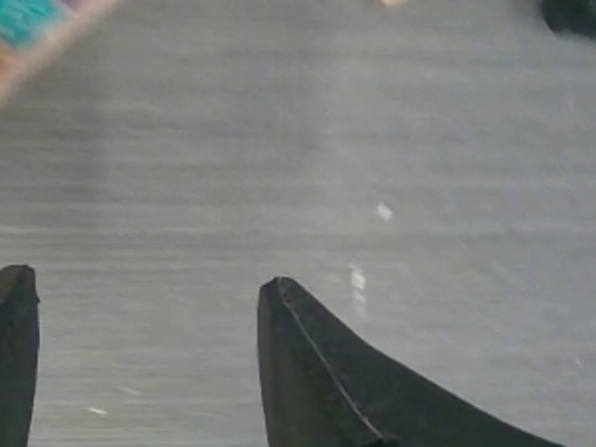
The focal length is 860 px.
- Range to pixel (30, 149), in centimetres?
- Roughly 22.8 cm from the viewpoint.
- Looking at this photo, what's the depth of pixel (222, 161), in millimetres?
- Depth: 241 mm.
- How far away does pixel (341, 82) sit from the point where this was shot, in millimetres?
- Maybe 244 mm.
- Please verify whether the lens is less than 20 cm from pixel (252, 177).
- no
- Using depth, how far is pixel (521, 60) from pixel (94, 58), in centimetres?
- About 12.1 cm.
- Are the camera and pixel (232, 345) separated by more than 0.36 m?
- no
